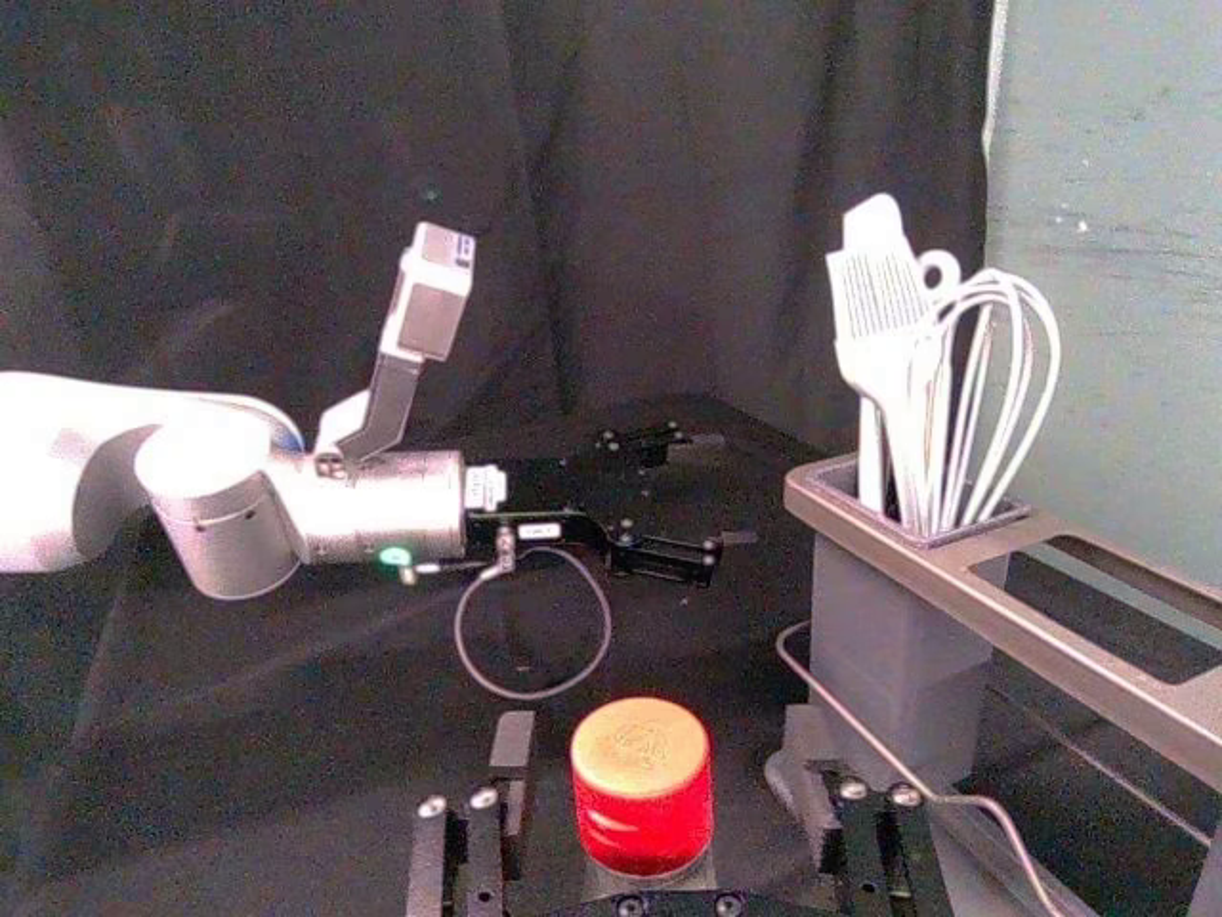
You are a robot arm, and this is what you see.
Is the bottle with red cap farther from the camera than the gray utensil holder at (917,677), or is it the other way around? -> The gray utensil holder
